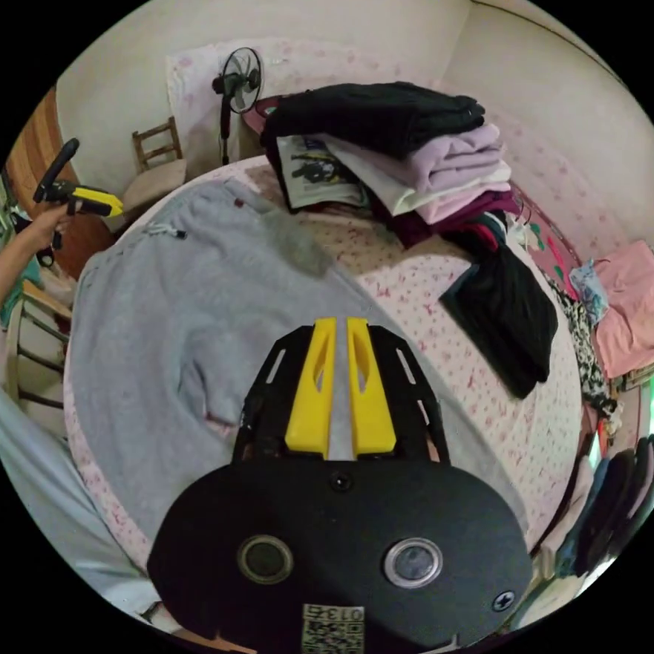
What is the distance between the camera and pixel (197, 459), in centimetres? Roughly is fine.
Pixel (197, 459) sits about 21 cm away.
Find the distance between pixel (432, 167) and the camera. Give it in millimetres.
Approximately 203 mm.
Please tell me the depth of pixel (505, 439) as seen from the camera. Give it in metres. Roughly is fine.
Around 0.26 m.
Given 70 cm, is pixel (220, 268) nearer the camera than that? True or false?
true
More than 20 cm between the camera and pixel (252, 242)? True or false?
true
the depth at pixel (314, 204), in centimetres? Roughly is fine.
41 cm, roughly.
